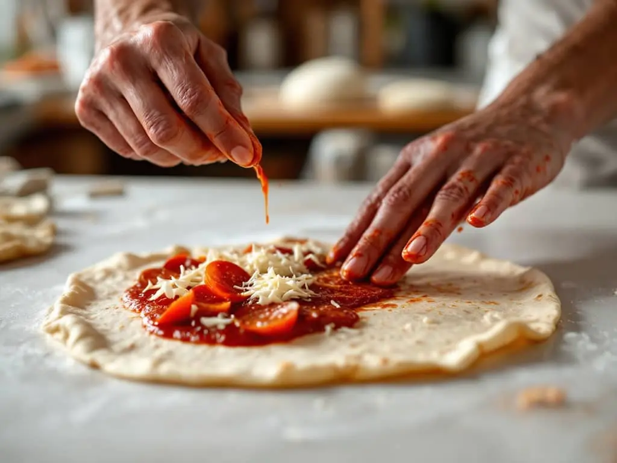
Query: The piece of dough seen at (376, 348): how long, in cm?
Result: 30.2 cm.
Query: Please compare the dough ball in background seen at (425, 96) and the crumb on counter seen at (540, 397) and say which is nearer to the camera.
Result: The crumb on counter.
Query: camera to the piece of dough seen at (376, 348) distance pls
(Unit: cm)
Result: 64.8 cm.
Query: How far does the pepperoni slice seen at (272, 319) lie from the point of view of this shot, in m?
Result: 0.671 m.
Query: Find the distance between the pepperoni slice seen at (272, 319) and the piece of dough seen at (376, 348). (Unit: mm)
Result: 67 mm.
